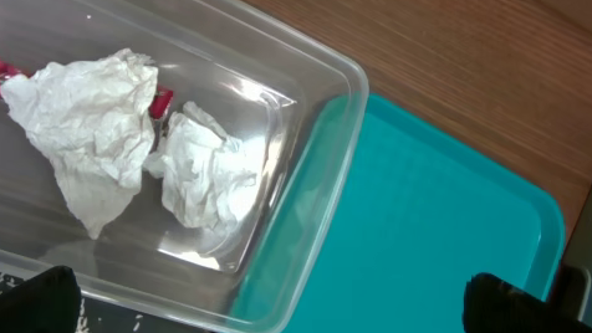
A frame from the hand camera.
closer one? the spot at pixel column 263, row 167 / the spot at pixel column 541, row 97
the spot at pixel column 263, row 167

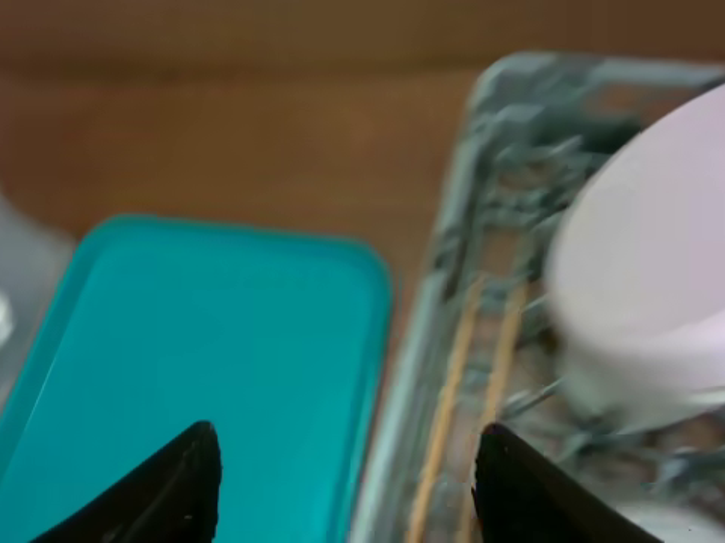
closer one? the spot at pixel column 203, row 472 / the spot at pixel column 284, row 462
the spot at pixel column 203, row 472

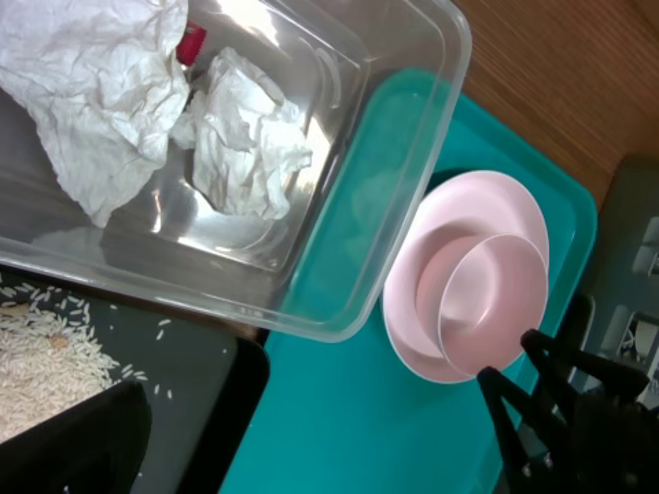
closer one? the spot at pixel column 260, row 133 / the spot at pixel column 287, row 225
the spot at pixel column 260, row 133

